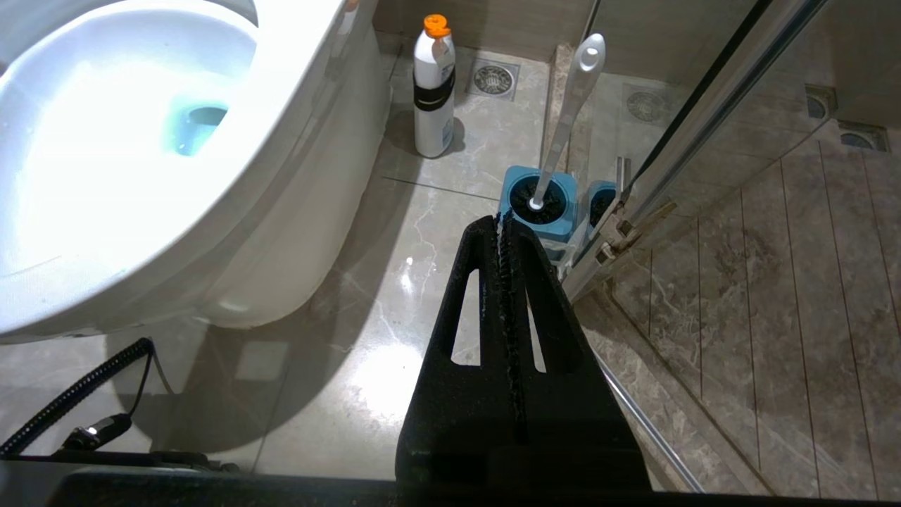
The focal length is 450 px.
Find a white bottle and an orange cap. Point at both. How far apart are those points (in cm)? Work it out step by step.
White bottle: at (433, 53), depth ≈ 64.3 cm
Orange cap: at (436, 22), depth ≈ 61.0 cm
Gap in the image plane ≈ 2.9 cm
Depth gap = 64.3 − 61.0 = 3.3 cm
Straight-line distance = √(gap in the image plane² + depth gap²) = √(2.9² + 3.3²) = 4.4 cm
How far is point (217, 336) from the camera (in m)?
0.709
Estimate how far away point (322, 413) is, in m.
0.666
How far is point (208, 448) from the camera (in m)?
0.640
